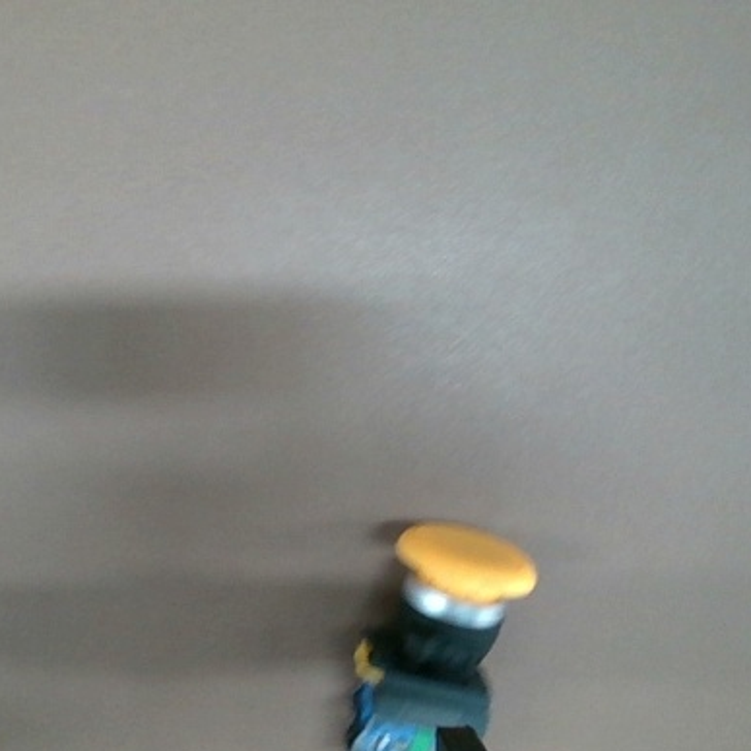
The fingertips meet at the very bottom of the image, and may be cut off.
Prompt: How far left/right must the TCP travel to sit in line with the button at [439, 658]? Use a full sentence.
Response: To be in line with the button at [439, 658], the fingertips should slide 60 millimetres right.

Prompt: How far forward of the tool tip is the button at [439, 658], along the tool axis? Use a full sentence.
Response: In the pointing direction, the distance still to close between the jaws and the button at [439, 658] is 46 millimetres.

